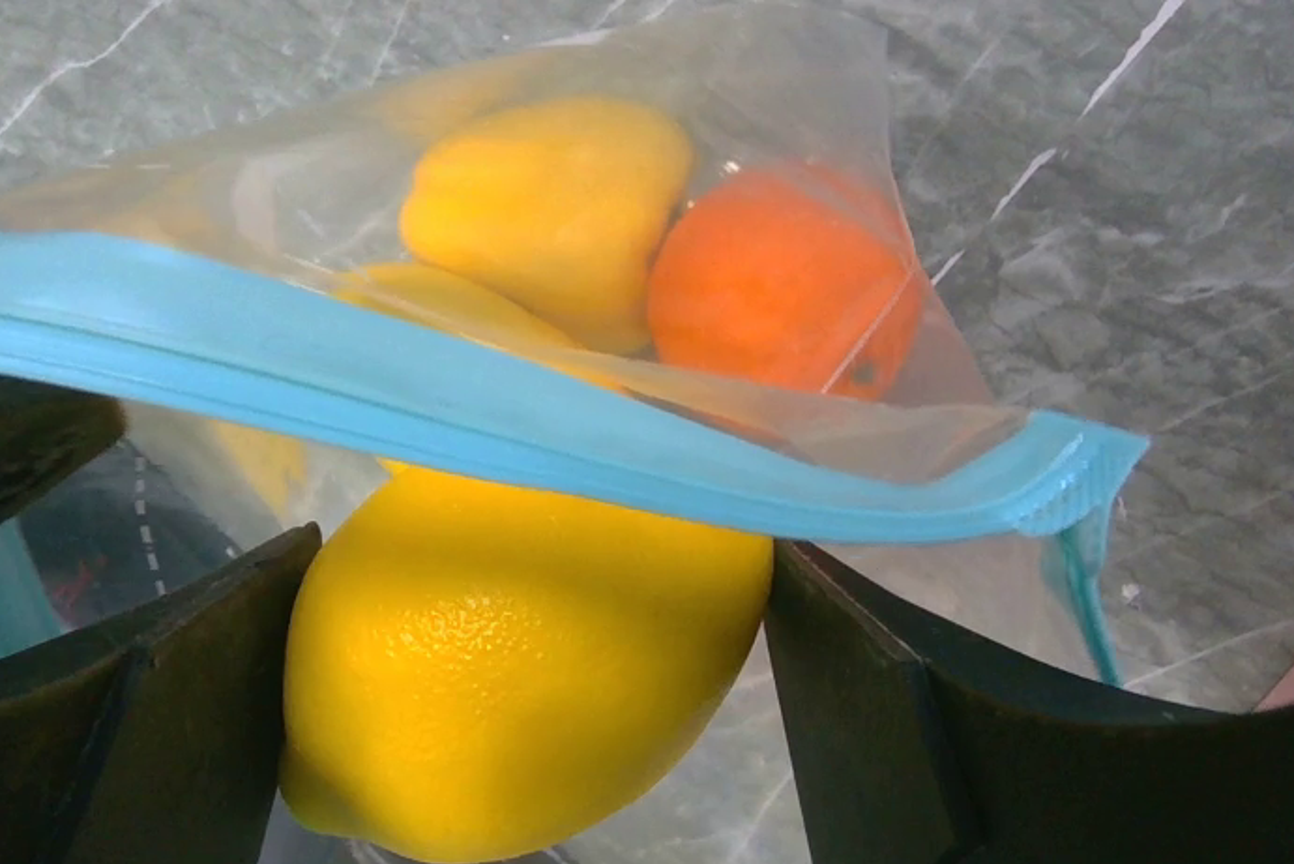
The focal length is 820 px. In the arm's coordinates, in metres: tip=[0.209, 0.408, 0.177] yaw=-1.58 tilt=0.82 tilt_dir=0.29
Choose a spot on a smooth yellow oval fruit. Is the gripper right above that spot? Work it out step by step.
Smooth yellow oval fruit: pixel (517, 656)
Going straight down, the gripper lands at: (545, 548)
Offset right in the picture ≈ 0.012 m (as if seen from straight overhead; perspective puts the point's pixel left of the landing spot)
Offset up in the picture ≈ -0.005 m
Picture right, in the arm's axes = (cos(yaw), sin(yaw)) = (cos(-1.58), sin(-1.58)) = (-0.009, -1.000)
Picture up, in the arm's axes = (-sin(yaw), cos(yaw)) = (1.000, -0.009)
Move = offset right × picture right + offset up × picture up = 0.012 × (-0.009, -1.000) + (-0.005) × (1.000, -0.009) = (-0.005, -0.012) m
Goal = tip + move = (0.209, 0.408) + (-0.005, -0.012) = (0.204, 0.396) m
Length of the move = √((-0.005)² + (-0.012)²) = 0.013 m
Lined up (within 0.02 m)? 0.013 < 0.02, so yes
